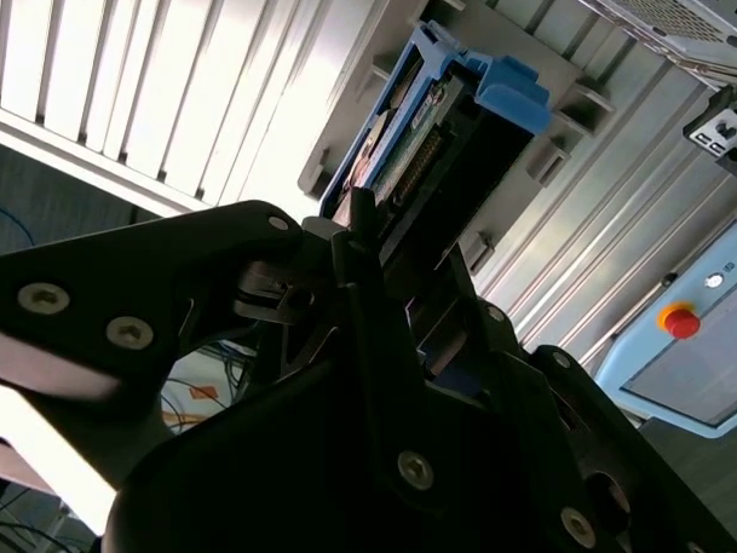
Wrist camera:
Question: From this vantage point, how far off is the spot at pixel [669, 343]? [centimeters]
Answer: 51.0 centimetres.

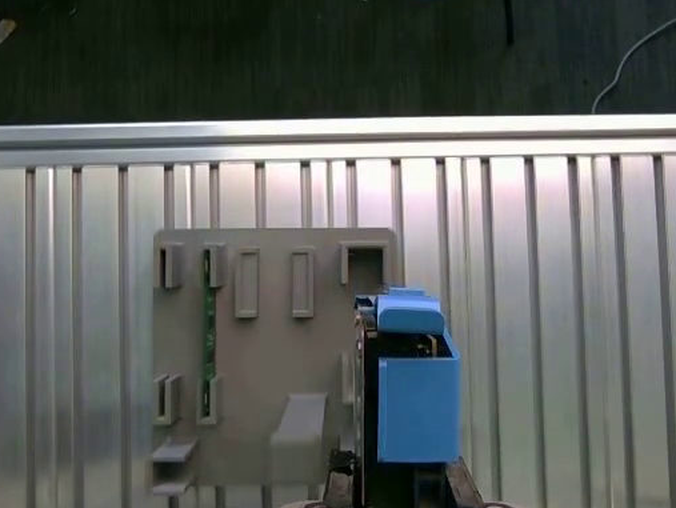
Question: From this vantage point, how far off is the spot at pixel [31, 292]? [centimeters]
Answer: 46.1 centimetres.

